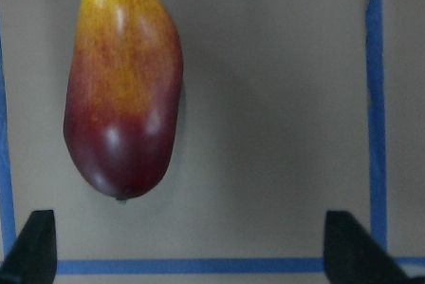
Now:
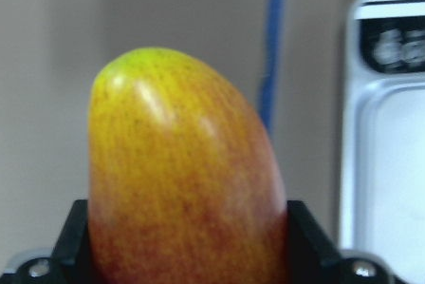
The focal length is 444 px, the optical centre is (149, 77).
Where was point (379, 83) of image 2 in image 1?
out of view
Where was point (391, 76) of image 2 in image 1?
out of view
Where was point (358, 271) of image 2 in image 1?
on the gripper
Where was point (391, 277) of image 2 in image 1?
on the gripper
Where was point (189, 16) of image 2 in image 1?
out of view
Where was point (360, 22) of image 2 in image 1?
out of view
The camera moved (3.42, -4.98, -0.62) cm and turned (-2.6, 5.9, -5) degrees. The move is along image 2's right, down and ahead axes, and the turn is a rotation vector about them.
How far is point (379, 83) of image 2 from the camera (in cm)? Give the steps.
In image 1: out of view, so can't triangulate
Estimated depth ≈ 26.7 cm
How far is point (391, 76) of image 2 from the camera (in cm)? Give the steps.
In image 1: out of view, so can't triangulate
Estimated depth ≈ 26.6 cm
